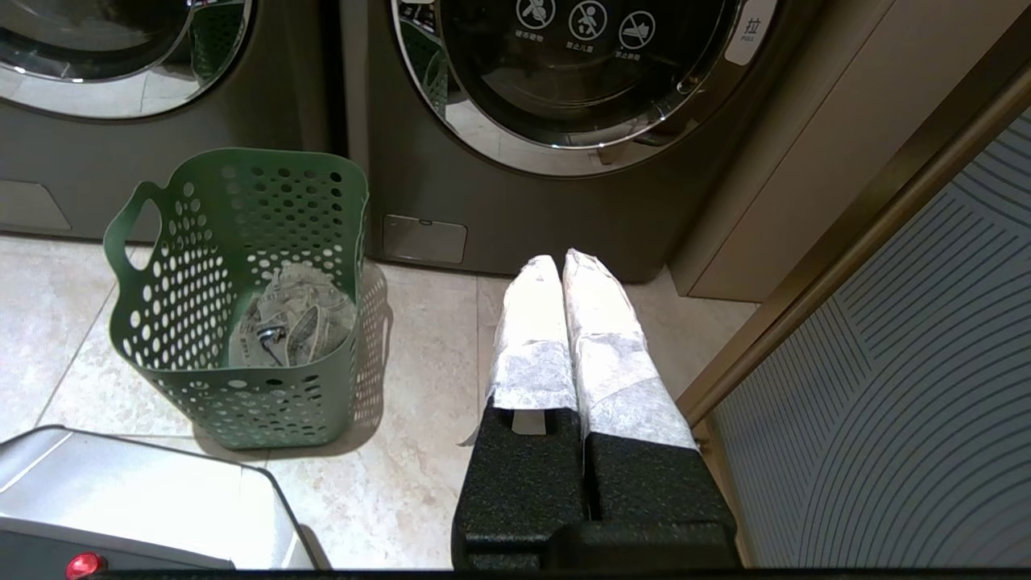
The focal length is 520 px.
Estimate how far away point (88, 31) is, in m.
0.694
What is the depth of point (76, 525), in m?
0.496
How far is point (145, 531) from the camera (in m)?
0.505
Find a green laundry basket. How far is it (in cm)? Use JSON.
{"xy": [262, 208], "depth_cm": 86.5}
